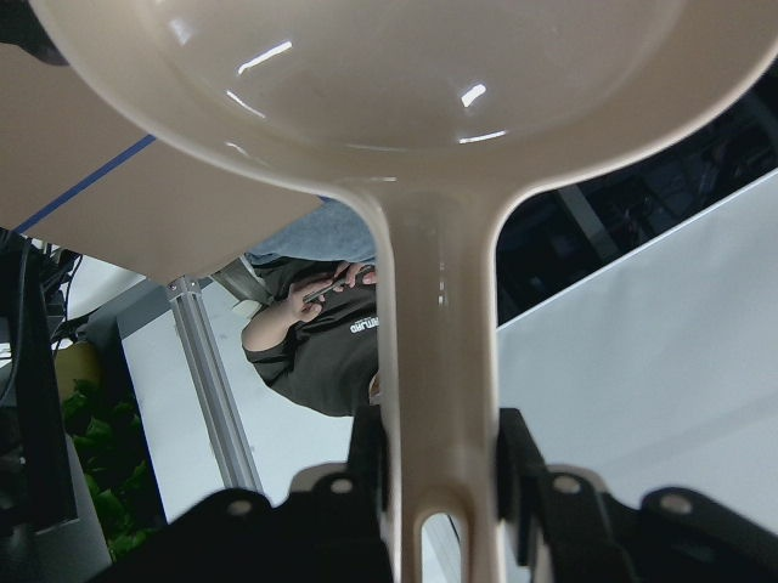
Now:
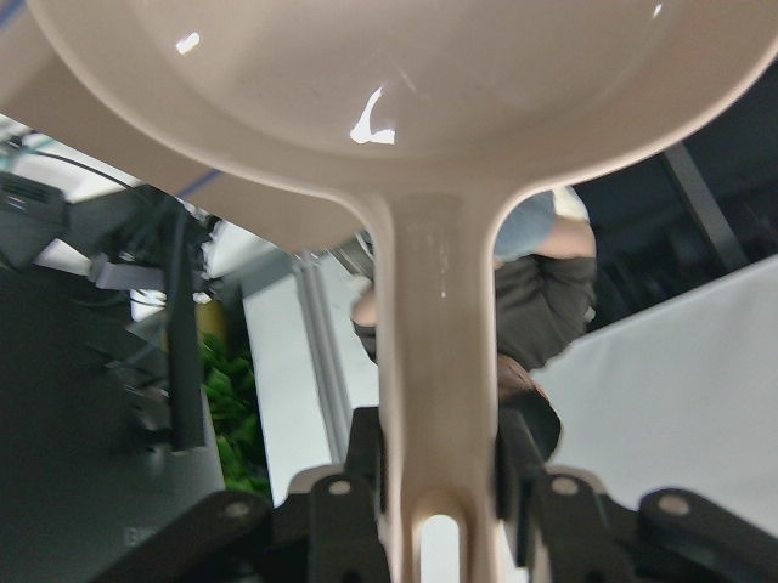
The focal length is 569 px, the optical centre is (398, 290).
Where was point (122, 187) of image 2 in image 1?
out of view
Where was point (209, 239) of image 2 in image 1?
[68, 278]
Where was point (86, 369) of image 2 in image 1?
out of view
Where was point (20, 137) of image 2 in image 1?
out of view
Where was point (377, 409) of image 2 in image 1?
on the gripper
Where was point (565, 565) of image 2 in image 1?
on the gripper
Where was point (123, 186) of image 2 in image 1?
out of view
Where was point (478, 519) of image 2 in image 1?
moved
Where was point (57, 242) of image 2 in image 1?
out of view
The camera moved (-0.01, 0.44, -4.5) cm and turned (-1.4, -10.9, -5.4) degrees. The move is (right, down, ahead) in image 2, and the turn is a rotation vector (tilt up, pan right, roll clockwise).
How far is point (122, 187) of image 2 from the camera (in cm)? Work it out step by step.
Same point in image 1: out of view, so can't triangulate
Depth ≈ 66.7 cm
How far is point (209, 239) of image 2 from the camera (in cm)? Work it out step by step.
Same point in image 1: (68, 278)
Lens distortion: small
Corrected for the turn = (68, 278) rotated by (1.4, 10.9, 5.4) degrees = (202, 242)
Parallax in x = 202 - 209 = -7 px, too small to triangulate
Depth ≈ 83.4 cm
